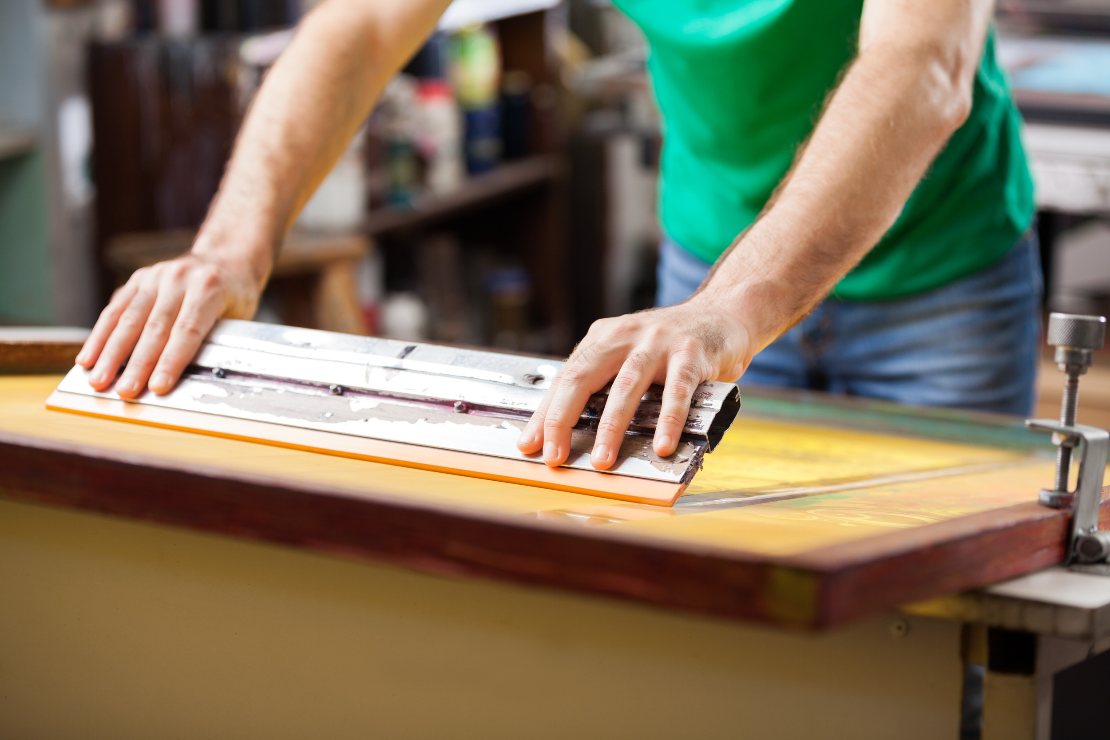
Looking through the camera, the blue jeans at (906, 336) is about 172 centimetres away.
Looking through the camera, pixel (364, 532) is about 102 centimetres away.
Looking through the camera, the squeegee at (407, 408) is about 125 centimetres away.
